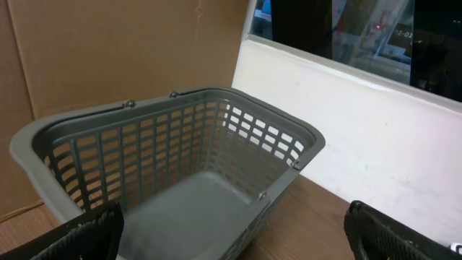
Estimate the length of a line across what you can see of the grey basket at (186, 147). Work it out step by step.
Physical size ≈ 32.6 cm
Edges: (27, 173), (298, 173)
Size in pixels = 298 - 27 = 271 px
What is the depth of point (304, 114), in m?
0.751
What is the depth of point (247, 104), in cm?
55.9
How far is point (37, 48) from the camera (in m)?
0.382
